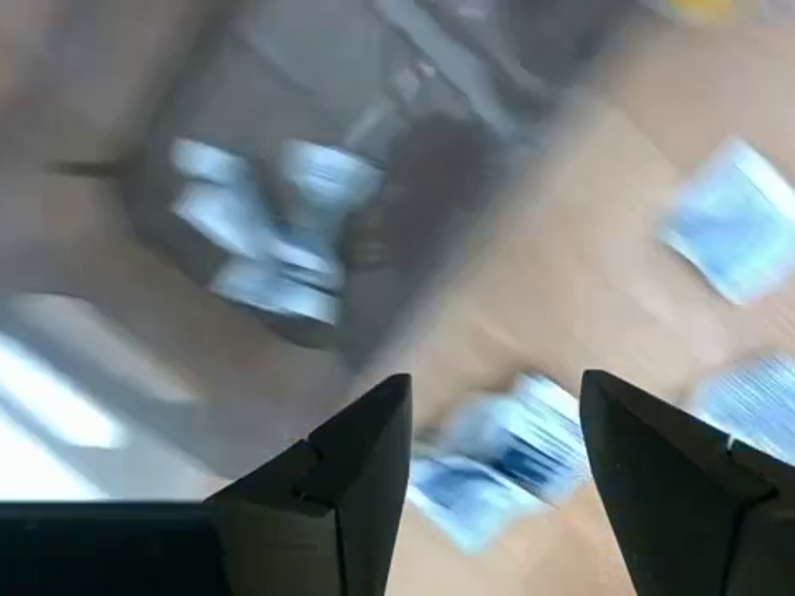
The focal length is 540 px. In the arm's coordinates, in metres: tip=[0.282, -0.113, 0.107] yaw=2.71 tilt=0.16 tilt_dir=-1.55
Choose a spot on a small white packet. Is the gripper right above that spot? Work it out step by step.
Small white packet: pixel (741, 230)
Going straight down, the gripper lands at: (486, 288)
Gap right in the image: about 0.098 m
Gap up in the image: about 0.024 m
Image right, in the arm's axes = (cos(yaw), sin(yaw)) = (cos(2.71), sin(2.71)) = (-0.908, 0.418)
Image up, in the arm's axes = (-sin(yaw), cos(yaw)) = (-0.418, -0.908)
Move = gap right * image right + gap up * image up = 0.098 * (-0.908, 0.418) + 0.024 * (-0.418, -0.908) = (-0.099, 0.019) m
New position = tip + move = (0.282, -0.113) + (-0.099, 0.019) = (0.183, -0.094) m
Distance to move = sqrt((-0.099)^2 + 0.019^2) = 0.101 m
Lined up (within 0.02 m)? 0.101 >= 0.02, so no
